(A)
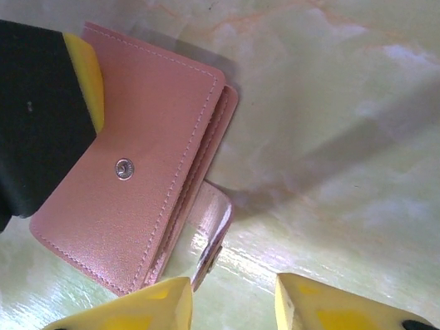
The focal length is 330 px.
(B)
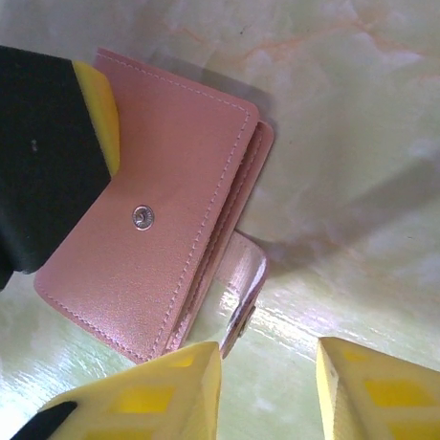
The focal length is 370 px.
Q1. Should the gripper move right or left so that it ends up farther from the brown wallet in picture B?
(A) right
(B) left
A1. (A)

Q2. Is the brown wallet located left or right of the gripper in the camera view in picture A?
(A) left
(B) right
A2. (A)

